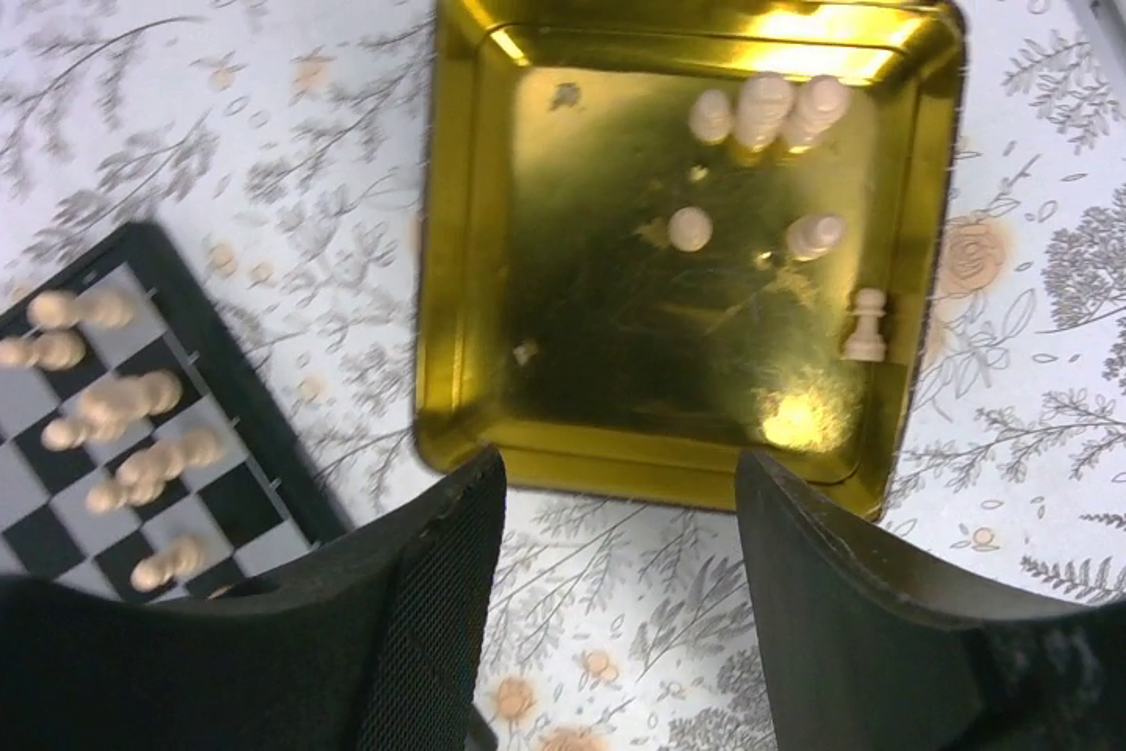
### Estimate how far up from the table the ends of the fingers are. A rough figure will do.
13 centimeters.

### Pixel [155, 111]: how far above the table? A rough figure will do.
0 centimeters.

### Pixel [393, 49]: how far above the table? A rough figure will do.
0 centimeters.

